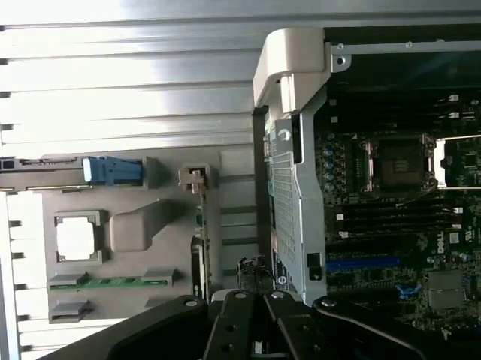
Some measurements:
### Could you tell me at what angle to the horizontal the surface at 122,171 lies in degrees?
about 88°

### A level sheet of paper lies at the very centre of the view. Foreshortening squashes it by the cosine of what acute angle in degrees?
about 2°

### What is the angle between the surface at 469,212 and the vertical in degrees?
about 88°

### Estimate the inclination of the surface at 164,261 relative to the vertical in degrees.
about 87°

